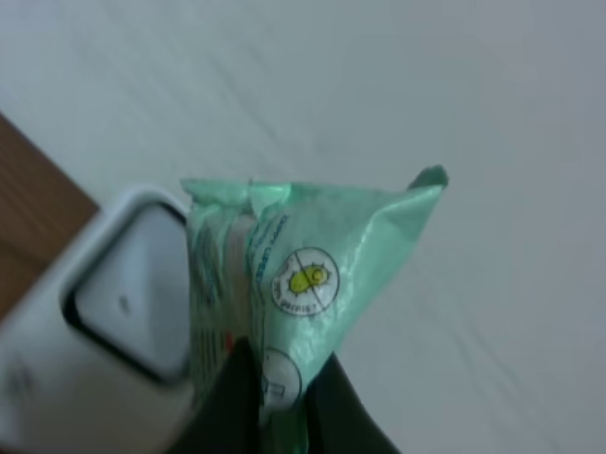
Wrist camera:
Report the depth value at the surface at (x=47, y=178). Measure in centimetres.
28.3 centimetres
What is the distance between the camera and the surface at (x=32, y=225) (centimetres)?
25.3 centimetres
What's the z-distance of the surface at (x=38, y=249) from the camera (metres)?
0.246 metres
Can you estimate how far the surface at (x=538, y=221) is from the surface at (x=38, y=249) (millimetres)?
318 millimetres
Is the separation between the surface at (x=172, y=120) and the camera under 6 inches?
no
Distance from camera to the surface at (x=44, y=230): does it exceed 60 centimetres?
no
